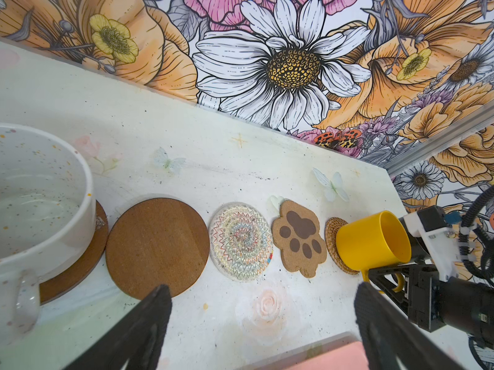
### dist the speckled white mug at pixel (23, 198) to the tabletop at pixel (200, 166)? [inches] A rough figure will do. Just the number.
7

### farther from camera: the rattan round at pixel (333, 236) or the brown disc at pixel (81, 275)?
rattan round

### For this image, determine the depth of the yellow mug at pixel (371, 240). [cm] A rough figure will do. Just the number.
34

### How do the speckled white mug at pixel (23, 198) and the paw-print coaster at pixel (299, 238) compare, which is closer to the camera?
speckled white mug

